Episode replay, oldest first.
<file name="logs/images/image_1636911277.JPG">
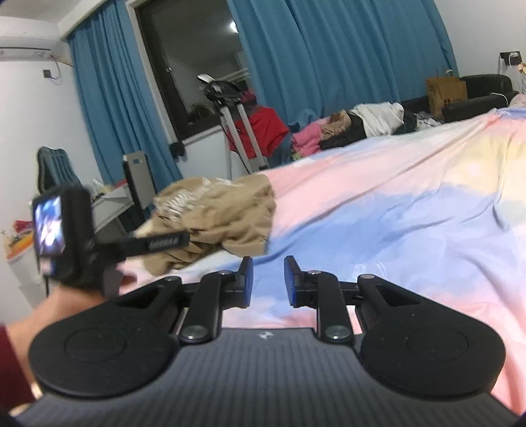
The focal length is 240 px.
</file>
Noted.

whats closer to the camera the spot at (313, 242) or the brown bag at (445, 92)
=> The spot at (313, 242) is in front.
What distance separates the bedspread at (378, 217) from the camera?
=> About 0.33 metres.
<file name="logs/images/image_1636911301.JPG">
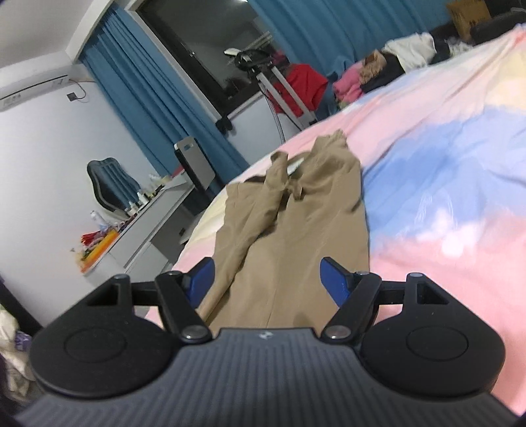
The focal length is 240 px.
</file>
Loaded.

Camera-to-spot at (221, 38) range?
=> About 1.58 metres.
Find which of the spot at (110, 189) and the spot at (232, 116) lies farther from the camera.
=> The spot at (232, 116) is more distant.
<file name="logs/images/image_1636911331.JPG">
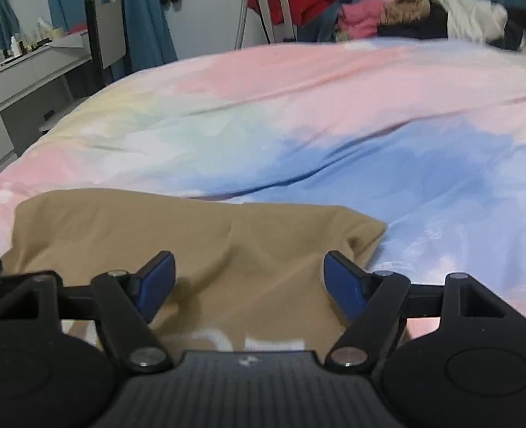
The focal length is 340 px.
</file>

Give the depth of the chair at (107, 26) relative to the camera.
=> Maybe 1.16 metres.
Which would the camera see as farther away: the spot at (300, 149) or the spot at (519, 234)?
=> That would be the spot at (300, 149).
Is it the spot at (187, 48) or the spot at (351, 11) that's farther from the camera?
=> It would be the spot at (187, 48).
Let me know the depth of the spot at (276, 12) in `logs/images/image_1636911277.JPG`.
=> Its depth is about 1.27 metres.
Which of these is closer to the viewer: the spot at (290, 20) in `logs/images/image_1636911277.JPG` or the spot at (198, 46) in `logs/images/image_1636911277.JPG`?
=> The spot at (290, 20) in `logs/images/image_1636911277.JPG`, it seems.
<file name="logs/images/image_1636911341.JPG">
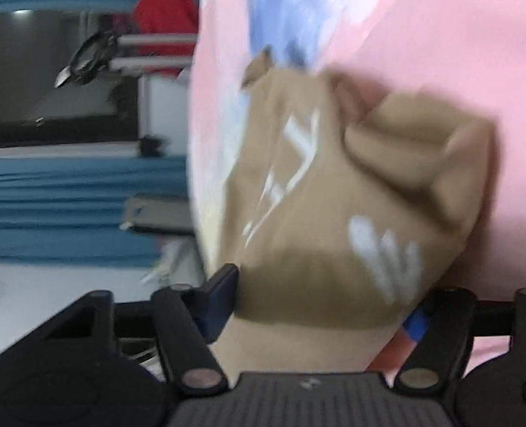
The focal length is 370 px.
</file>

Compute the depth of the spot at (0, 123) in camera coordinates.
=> Somewhere near 1.72 metres.
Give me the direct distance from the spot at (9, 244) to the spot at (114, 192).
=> Around 0.84 metres, point to point.
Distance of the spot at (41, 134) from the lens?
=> About 1.81 metres from the camera.
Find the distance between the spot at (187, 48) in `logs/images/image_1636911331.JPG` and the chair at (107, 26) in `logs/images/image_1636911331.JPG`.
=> ~0.55 metres
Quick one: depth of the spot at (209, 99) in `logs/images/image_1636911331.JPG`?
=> That's 0.46 metres.
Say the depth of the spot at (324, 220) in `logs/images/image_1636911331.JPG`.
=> The camera is 0.17 metres from the spot at (324, 220) in `logs/images/image_1636911331.JPG`.
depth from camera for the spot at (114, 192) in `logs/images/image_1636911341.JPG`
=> 1.87 metres or so.
